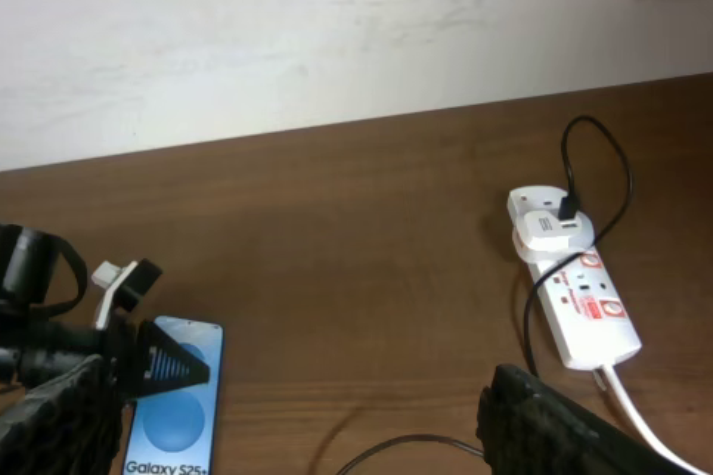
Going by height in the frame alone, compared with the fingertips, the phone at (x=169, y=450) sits lower.
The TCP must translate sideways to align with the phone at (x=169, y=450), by 4.9 inches left.
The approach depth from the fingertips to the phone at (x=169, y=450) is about 9.1 inches.
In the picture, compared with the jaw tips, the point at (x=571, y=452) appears lower.
